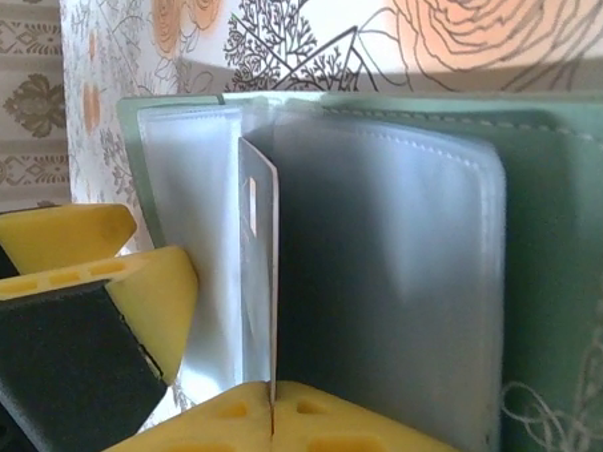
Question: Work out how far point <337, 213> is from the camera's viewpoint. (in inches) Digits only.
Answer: 3.8

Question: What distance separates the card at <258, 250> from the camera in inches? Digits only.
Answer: 4.0

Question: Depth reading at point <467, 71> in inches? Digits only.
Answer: 2.8

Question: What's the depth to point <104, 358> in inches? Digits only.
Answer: 5.2

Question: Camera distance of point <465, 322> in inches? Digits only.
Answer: 2.8

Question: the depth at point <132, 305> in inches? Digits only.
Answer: 5.3

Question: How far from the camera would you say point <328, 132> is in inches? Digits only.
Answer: 3.8

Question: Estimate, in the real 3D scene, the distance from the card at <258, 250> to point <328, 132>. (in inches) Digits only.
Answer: 1.0

